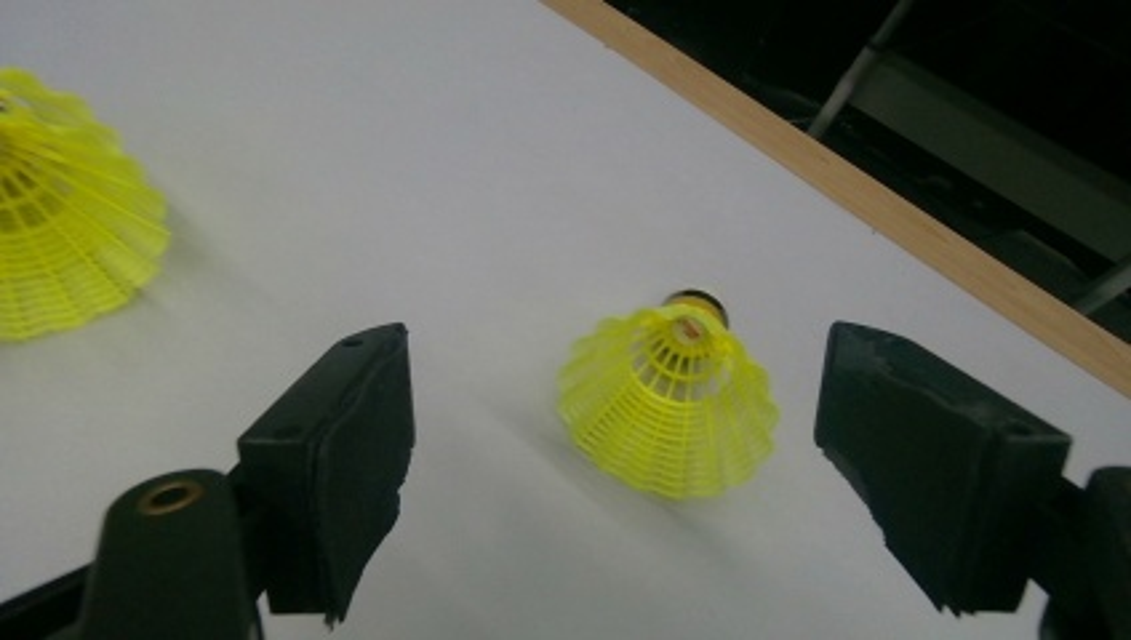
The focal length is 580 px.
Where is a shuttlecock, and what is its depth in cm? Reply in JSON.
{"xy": [84, 233], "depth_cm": 17.8}
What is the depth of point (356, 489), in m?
0.071
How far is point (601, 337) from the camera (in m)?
0.177
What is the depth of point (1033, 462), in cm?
6.4
